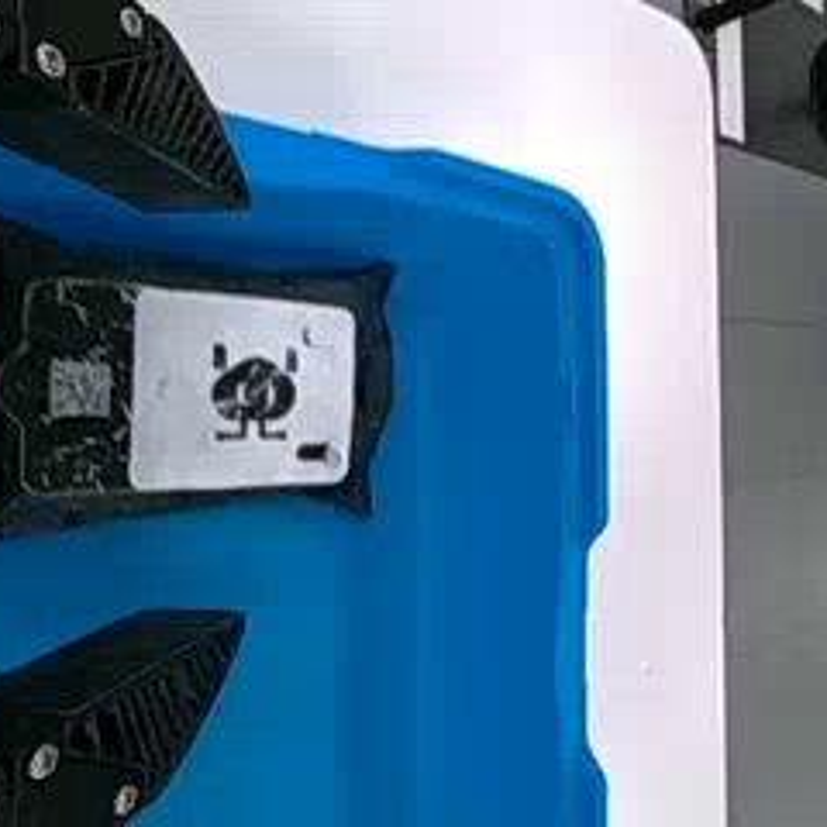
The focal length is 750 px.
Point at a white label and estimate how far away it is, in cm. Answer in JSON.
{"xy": [242, 356], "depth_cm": 21.5}
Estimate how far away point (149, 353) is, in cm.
20.0
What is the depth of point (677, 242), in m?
0.411
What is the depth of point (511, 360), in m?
0.273
